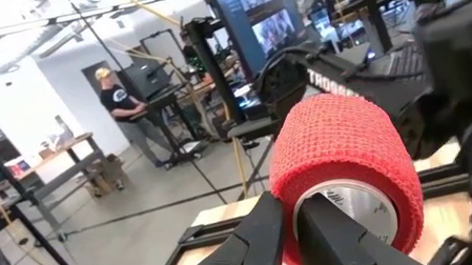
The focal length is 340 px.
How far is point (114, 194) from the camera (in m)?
4.859
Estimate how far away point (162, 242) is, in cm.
296.3
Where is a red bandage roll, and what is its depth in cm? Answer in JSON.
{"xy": [344, 164], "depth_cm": 9.3}
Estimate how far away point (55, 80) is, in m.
5.006
